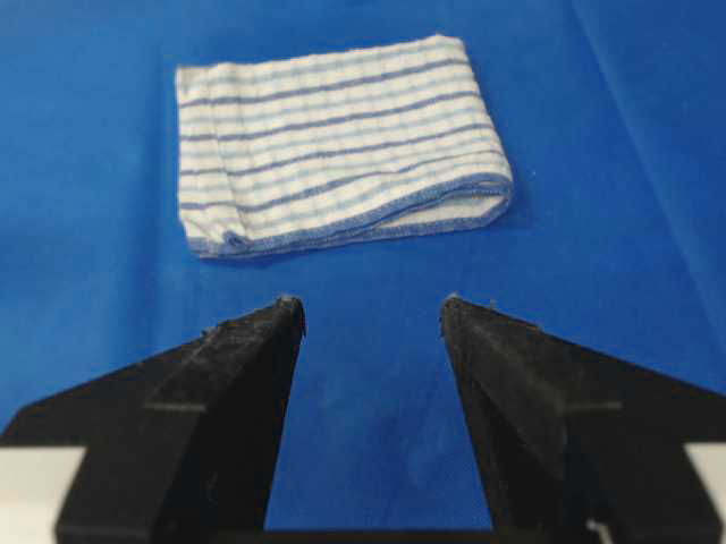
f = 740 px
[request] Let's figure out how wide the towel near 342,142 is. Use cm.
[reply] 18.2
